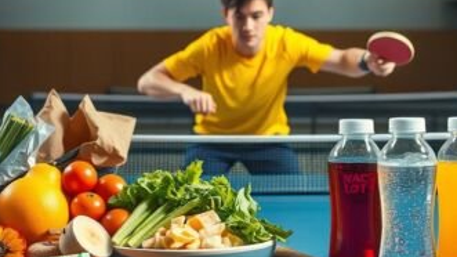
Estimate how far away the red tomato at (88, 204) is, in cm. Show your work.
Endpoints: (69, 206), (106, 206)
Physical size ≈ 7.1 cm
Size in pixels = 106 - 69 = 37 px
Focal length ≈ 840 px
Depth = focal length · physical size / size in pixels = 840 · 7.1 / 37 = 161.2 cm
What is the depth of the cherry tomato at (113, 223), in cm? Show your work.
Endpoints: (127, 210), (108, 232)
Physical size ≈ 5.4 cm
Size in pixels = √((127 - 108)² + (232 - 210)²) = 29 px
Depth = focal length · physical size / size in pixels = 840 · 5.4 / 29 = 156.4 cm
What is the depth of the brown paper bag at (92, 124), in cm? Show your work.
Endpoints: (38, 118), (135, 118)
Physical size ≈ 21.3 cm
Size in pixels = 135 - 38 = 97 px
Depth = focal length · physical size / size in pixels = 840 · 21.3 / 97 = 184.5 cm
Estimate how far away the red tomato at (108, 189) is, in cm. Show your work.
Endpoints: (120, 175), (100, 195)
Physical size ≈ 5.6 cm
Size in pixels = √((120 - 100)² + (195 - 175)²) = 28 px
Depth = focal length · physical size / size in pixels = 840 · 5.6 / 28 = 168.0 cm
